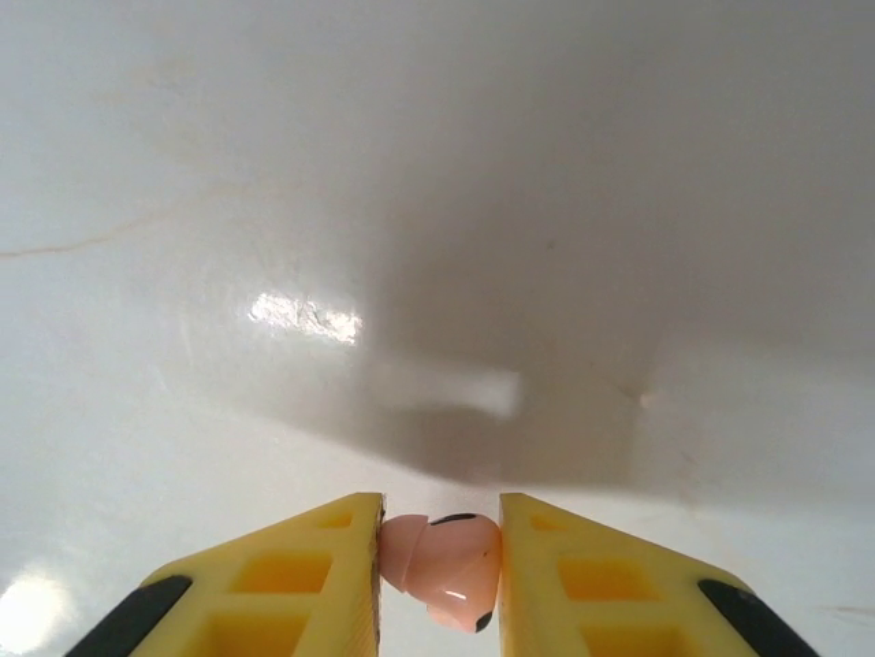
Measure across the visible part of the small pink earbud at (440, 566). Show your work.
Actual size: about 1.6 cm
Edges: (440, 519), (440, 622)
Apparent size = 622 - 519 = 103 px
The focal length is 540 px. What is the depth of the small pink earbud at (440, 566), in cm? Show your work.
Depth = focal length * actual size / apparent size = 540 * 1.6 / 103 = 8.4 cm
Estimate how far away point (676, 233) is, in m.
0.075
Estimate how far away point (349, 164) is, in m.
0.078
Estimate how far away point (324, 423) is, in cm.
10.3
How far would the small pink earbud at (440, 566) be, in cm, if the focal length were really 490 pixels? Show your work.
Depth = focal length * actual size / apparent size = 490 * 1.6 / 103 = 7.6 cm
